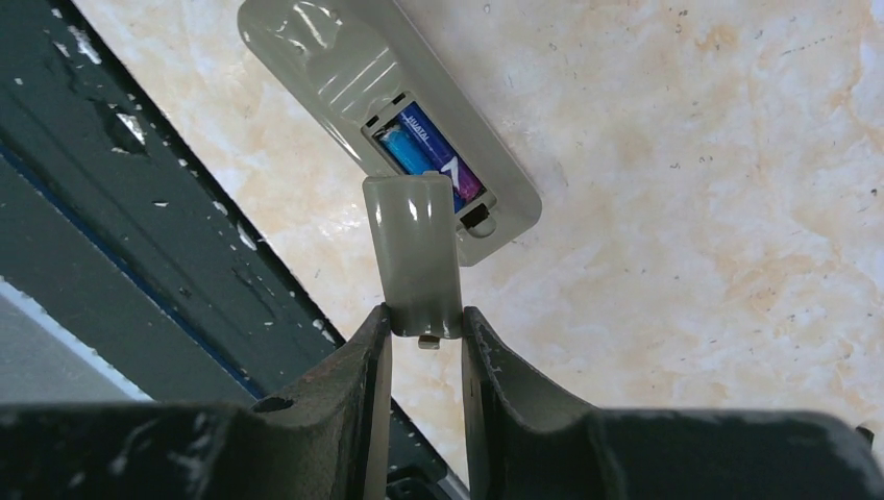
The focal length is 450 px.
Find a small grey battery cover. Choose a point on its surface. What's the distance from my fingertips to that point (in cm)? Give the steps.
Where the fingertips would meet: at (430, 315), depth: about 14.9 cm
Small grey battery cover: at (415, 250), depth: about 12.6 cm
Forward = object depth - fingertip depth = 12.6 - 14.9 = -2.3 cm
Right of the fingertips: about -0.4 cm
Down from the fingertips: about -2.1 cm
Straight-line distance = sqrt(forward^2 + right^2 + down^2) = sqrt((-2.3)^2 + (-0.4)^2 + (-2.1)^2) = 3.1 cm
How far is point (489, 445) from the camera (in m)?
0.080
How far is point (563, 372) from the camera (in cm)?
26.0
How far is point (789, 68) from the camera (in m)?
0.176
